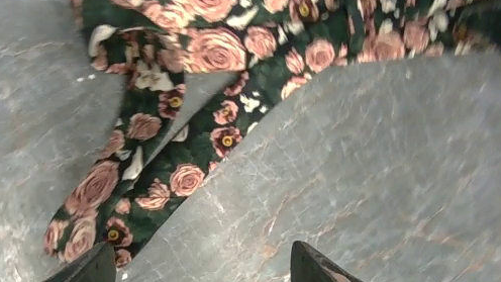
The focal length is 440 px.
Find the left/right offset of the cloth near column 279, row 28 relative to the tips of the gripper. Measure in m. Close to 0.054 meters to the right.
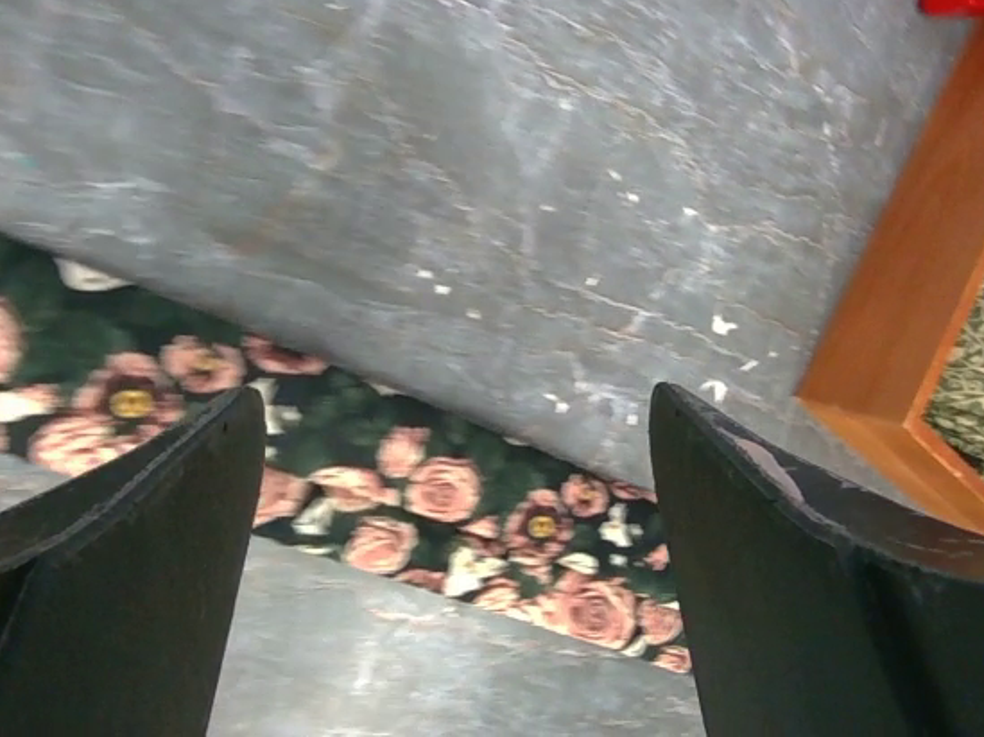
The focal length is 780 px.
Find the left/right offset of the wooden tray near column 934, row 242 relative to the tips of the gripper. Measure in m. Close to 0.186 meters to the right.
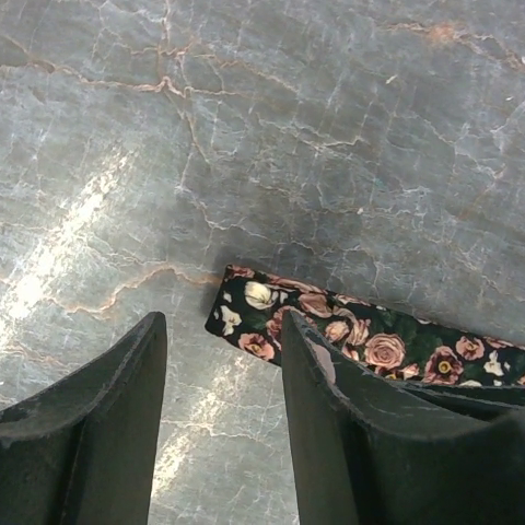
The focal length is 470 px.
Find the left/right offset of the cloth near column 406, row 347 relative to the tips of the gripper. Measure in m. Close to 0.101 meters to the right.
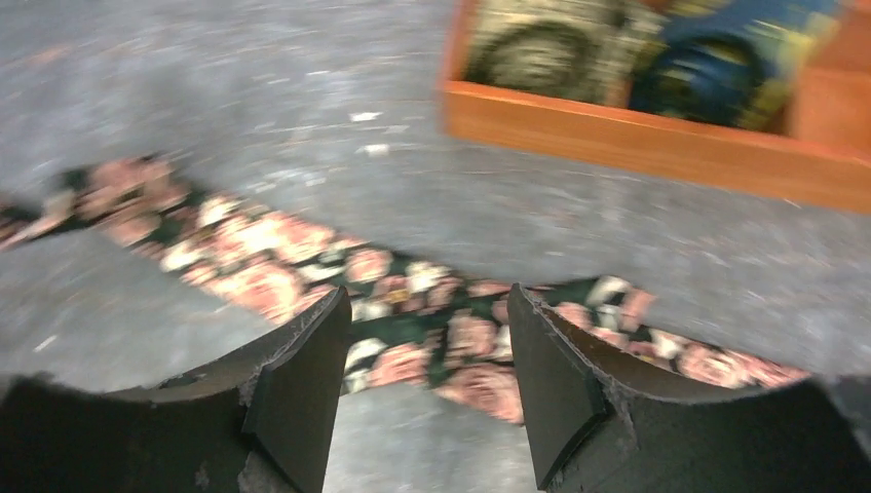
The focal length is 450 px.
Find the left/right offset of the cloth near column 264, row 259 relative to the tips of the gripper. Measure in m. Close to 0.096 meters to the left.
